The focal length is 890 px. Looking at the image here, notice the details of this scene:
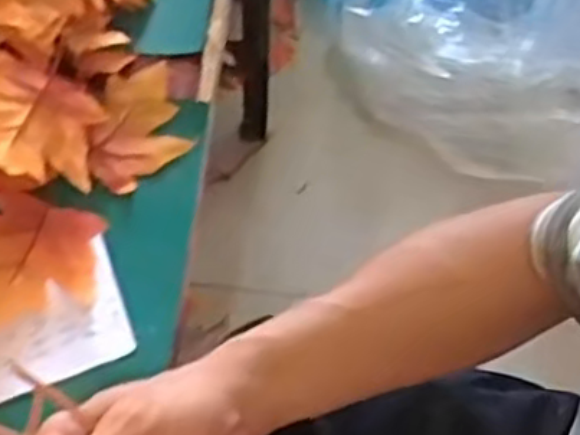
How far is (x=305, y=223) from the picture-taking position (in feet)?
4.313

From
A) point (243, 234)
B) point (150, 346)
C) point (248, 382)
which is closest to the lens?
point (248, 382)

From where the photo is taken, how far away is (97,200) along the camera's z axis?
50.6 centimetres

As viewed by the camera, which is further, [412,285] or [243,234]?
[243,234]

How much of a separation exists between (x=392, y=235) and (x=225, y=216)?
249 millimetres

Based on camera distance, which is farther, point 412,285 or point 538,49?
point 538,49

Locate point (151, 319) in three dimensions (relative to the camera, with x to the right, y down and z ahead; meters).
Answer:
(-0.075, 0.055, 0.482)

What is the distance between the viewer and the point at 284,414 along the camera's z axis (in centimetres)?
44.3

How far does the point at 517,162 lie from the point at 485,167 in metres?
0.047

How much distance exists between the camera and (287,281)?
1.285m

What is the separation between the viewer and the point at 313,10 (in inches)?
57.79

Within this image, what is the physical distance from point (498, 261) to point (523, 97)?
917 mm

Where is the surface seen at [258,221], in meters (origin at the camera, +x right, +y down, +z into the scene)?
(-0.046, 0.005, 1.290)

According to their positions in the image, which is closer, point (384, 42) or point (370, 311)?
point (370, 311)

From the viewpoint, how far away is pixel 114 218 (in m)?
0.506

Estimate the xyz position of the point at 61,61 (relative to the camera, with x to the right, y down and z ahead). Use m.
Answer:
(-0.129, -0.088, 0.504)

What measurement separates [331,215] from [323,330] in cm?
89.1

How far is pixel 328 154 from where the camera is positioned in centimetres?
132.6

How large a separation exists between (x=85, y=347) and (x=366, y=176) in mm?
905

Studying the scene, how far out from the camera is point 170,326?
1.594 feet

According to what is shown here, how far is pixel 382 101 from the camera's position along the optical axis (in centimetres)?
134.6

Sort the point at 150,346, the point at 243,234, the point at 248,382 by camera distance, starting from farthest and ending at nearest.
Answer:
the point at 243,234, the point at 150,346, the point at 248,382

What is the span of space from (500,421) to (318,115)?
0.754 metres
